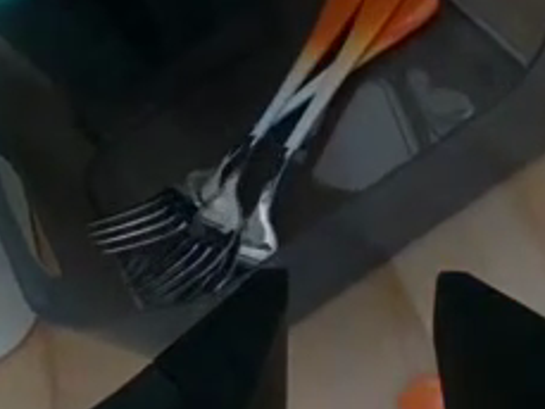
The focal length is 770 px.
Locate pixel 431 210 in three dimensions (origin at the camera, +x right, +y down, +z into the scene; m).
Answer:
(0.055, 0.002, 0.262)

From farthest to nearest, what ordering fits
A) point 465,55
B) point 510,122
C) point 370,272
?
point 465,55
point 370,272
point 510,122

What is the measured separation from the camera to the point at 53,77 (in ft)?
1.061

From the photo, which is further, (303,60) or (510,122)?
(303,60)

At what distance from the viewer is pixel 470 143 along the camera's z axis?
237mm

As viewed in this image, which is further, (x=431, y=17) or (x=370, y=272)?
(x=431, y=17)

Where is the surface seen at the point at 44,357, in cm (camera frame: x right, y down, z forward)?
(-8.6, 5.8, 29.8)

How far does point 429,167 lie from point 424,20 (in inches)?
4.17

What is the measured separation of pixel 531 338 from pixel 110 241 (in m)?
0.247

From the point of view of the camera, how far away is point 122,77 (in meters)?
0.337

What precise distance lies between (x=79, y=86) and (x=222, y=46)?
65 millimetres

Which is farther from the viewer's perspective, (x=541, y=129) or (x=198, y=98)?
(x=198, y=98)

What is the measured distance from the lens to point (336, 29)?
32.3cm

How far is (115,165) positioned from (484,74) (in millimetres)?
158

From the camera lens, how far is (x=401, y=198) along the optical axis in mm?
242

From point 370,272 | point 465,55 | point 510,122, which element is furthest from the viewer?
point 465,55

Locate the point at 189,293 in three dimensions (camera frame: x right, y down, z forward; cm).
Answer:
(-3.0, 3.3, 28.8)

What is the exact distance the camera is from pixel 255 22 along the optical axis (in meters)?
0.346

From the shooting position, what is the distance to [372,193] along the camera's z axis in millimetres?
229

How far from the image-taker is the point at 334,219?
0.231m

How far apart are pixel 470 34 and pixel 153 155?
0.142 meters

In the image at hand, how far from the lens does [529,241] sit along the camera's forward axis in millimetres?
264

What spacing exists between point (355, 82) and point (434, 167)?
0.296ft
